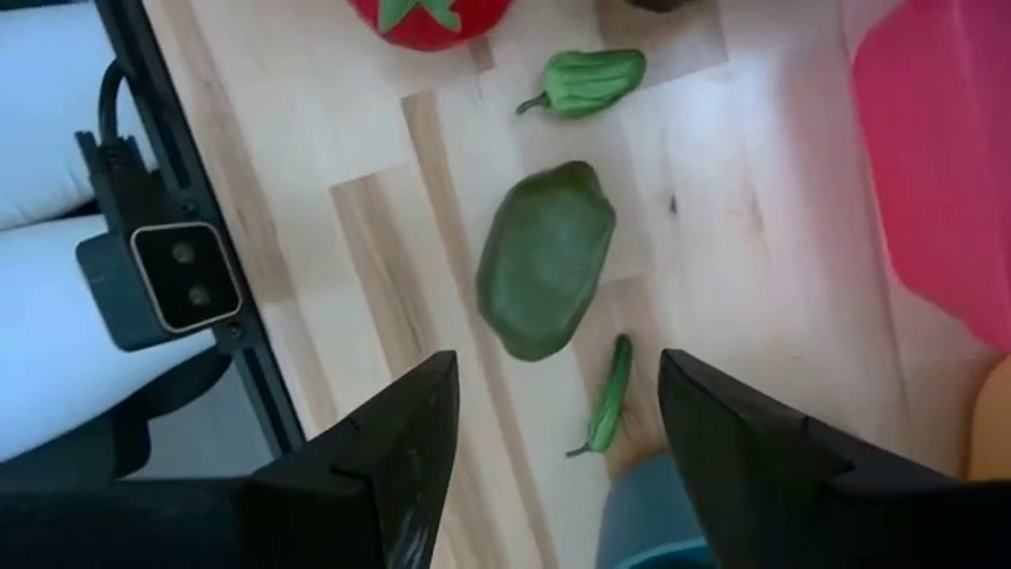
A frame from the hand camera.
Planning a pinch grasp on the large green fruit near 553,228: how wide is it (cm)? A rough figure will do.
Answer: Around 4 cm, I'd say.
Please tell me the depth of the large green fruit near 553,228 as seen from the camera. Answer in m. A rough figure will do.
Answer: The camera is 0.18 m from the large green fruit near 553,228.
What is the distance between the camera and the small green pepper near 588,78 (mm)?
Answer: 191 mm, roughly.
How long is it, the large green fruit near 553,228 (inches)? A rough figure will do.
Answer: 3 in.
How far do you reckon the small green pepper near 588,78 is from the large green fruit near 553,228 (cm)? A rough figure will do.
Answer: Roughly 6 cm.
